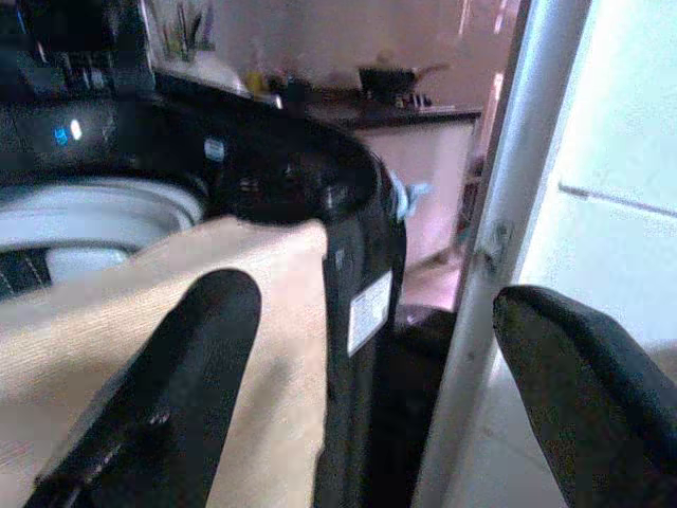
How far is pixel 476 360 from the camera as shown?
1.493 feet

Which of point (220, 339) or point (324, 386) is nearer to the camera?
point (220, 339)

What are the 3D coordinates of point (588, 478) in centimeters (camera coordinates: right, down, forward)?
(4.1, 3.6, 7.0)

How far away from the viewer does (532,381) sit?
8.8 cm

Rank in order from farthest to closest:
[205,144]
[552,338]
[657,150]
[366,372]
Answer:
[205,144]
[366,372]
[657,150]
[552,338]

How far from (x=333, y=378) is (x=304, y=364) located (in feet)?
0.160

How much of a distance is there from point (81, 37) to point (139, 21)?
0.066 m

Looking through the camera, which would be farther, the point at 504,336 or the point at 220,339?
the point at 504,336

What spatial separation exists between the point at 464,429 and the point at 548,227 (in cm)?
26.5

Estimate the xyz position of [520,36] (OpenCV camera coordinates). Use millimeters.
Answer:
(139, -171, 325)

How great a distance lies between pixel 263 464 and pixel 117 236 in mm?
434

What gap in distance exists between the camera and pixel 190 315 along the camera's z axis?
7.7 cm

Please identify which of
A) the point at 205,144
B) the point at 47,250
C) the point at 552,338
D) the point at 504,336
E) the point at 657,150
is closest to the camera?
the point at 552,338

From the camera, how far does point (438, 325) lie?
0.823 m

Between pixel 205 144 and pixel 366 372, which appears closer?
pixel 366 372

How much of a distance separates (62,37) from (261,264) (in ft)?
1.331

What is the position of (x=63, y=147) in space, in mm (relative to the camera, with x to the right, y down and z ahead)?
(-329, -132, 502)

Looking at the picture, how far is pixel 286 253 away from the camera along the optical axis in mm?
264

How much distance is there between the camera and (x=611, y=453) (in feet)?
0.208

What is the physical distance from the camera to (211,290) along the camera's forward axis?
87 mm

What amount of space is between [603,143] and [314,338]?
262 millimetres

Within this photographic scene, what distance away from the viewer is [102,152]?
522 millimetres

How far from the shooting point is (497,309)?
0.342 ft
